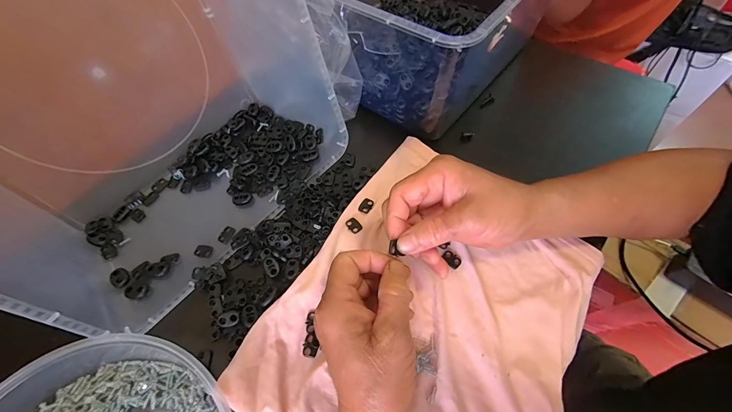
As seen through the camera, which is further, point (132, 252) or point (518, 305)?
point (132, 252)

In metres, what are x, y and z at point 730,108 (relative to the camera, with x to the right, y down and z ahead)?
(1.671, -0.446, 1.451)

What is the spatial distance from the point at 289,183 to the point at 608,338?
2.412 ft

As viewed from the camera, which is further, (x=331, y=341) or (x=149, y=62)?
(x=149, y=62)

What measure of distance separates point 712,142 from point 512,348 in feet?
6.89

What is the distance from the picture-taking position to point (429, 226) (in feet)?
0.74

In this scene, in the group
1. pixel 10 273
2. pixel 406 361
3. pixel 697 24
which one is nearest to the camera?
pixel 406 361

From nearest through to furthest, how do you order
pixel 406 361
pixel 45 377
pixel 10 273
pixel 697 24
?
pixel 406 361, pixel 45 377, pixel 10 273, pixel 697 24

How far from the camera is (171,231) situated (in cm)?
33.9

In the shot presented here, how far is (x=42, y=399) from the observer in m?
0.26

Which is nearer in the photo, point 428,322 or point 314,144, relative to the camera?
point 428,322

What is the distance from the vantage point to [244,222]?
0.33 m

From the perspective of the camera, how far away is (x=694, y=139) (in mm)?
1592

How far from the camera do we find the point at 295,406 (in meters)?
0.24

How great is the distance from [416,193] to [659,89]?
0.41m

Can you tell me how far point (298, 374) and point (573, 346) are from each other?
0.23 metres

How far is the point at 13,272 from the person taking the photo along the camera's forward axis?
28.0cm

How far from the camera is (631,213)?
0.26 meters

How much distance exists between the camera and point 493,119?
42.4 centimetres

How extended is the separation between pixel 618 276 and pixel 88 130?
781 mm

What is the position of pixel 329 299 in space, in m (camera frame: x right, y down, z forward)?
(-0.023, 0.059, 0.201)

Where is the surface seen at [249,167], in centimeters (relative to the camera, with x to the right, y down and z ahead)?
(-13.5, -4.4, 36.5)

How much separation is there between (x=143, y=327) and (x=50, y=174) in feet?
0.57
